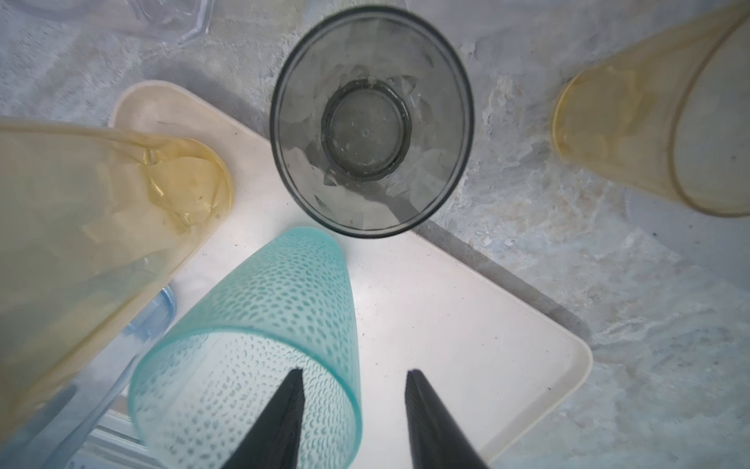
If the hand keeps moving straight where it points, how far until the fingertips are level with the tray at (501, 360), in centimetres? 9.7 cm
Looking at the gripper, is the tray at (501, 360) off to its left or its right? right
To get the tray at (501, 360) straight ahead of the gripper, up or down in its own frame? down
